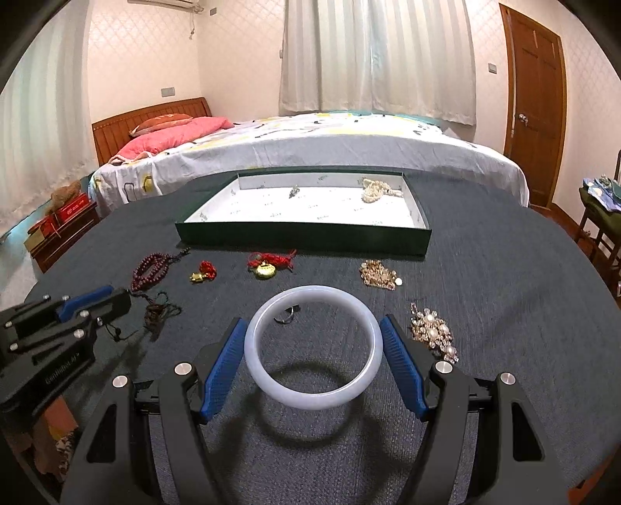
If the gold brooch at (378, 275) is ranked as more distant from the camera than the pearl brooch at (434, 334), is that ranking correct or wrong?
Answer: Correct
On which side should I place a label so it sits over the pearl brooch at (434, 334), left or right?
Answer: Right
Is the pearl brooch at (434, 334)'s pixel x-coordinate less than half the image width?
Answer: No
